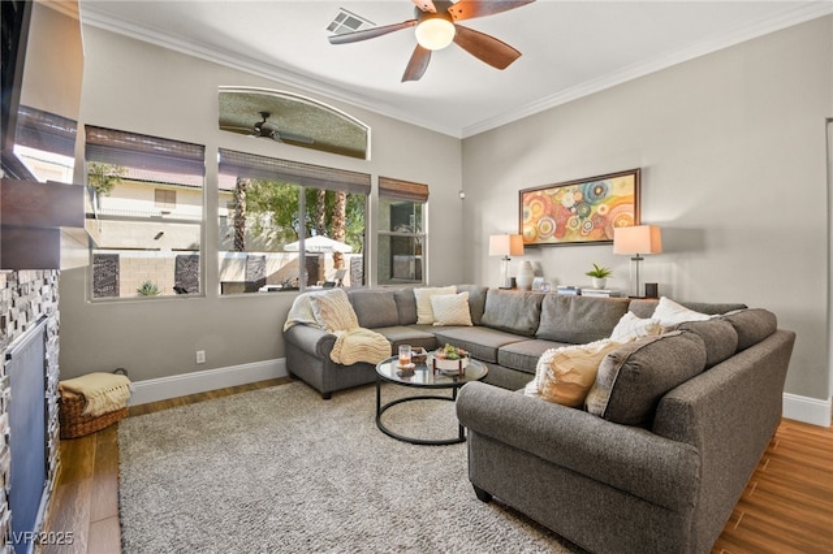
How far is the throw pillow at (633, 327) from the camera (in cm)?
293.9
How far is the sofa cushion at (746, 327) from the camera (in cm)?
222.0
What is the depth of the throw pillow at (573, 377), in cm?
163.7
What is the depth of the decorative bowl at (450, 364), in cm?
270.5
